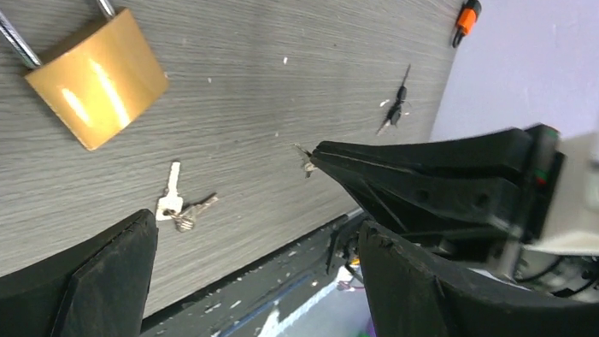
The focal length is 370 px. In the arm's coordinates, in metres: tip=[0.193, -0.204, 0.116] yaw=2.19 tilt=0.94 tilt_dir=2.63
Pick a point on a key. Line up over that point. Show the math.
Key: pixel (170, 203)
Going straight down, the gripper lands at: (114, 152)
Gap right in the image: about 0.030 m
Gap up in the image: about -0.048 m
Image right, in the arm's axes = (cos(yaw), sin(yaw)) = (cos(2.19), sin(2.19)) = (-0.580, 0.814)
Image up, in the arm's axes = (-sin(yaw), cos(yaw)) = (-0.814, -0.580)
Move = gap right * image right + gap up * image up = 0.030 * (-0.580, 0.814) + (-0.048) * (-0.814, -0.580) = (0.022, 0.052) m
Target = tip + move = (0.193, -0.204) + (0.022, 0.052) = (0.215, -0.152) m
Distance to move = sqrt(0.022^2 + 0.052^2) = 0.056 m
Lined up before the move (within 0.02 m)? 0.056 >= 0.02, so no
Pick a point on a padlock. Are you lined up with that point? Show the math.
Padlock: pixel (97, 79)
Going straight down, the gripper lands at: (114, 152)
Gap right in the image: about -0.008 m
Gap up in the image: about 0.045 m
Image right, in the arm's axes = (cos(yaw), sin(yaw)) = (cos(2.19), sin(2.19)) = (-0.580, 0.814)
Image up, in the arm's axes = (-sin(yaw), cos(yaw)) = (-0.814, -0.580)
Move = gap right * image right + gap up * image up = -0.008 * (-0.580, 0.814) + 0.045 * (-0.814, -0.580) = (-0.032, -0.033) m
Target = tip + move = (0.193, -0.204) + (-0.032, -0.033) = (0.161, -0.237) m
Distance to move = sqrt((-0.032)^2 + (-0.033)^2) = 0.046 m
Lined up (within 0.02 m)? 0.046 >= 0.02, so no
